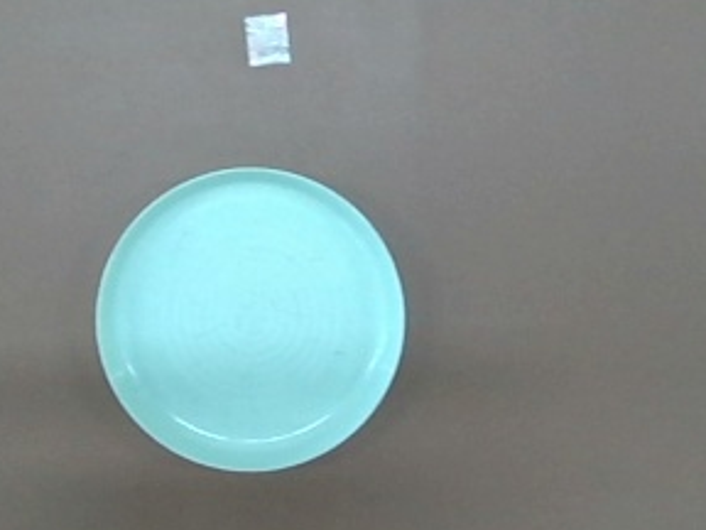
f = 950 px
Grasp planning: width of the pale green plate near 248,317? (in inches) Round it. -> Roughly 7 in.
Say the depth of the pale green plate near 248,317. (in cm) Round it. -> Maybe 59 cm.
